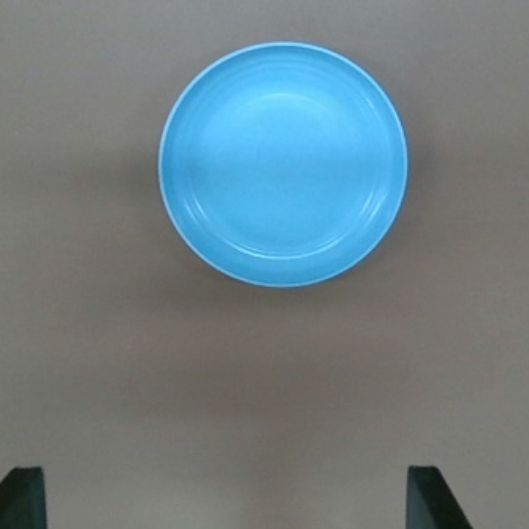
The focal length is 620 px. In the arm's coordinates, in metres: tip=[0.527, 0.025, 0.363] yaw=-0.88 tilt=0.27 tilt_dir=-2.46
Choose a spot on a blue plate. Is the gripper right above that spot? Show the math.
Blue plate: pixel (281, 163)
Where the gripper would land: (253, 166)
Error right in the picture ~ 0.023 m
Error up in the picture ~ 0.002 m
Picture right, in the arm's axes = (cos(yaw), sin(yaw)) = (cos(-0.88), sin(-0.88)) = (0.637, -0.771)
Picture up, in the arm's axes = (-sin(yaw), cos(yaw)) = (0.771, 0.637)
Move = error right * picture right + error up * picture up = 0.023 * (0.637, -0.771) + 0.002 * (0.771, 0.637) = (0.016, -0.016) m
Target = tip + move = (0.527, 0.025) + (0.016, -0.016) = (0.543, 0.009) m
Length of the move = sqrt(0.016**2 + (-0.016)**2) = 0.023 m
Lined up (within 0.02 m)? 0.023 >= 0.02, so no
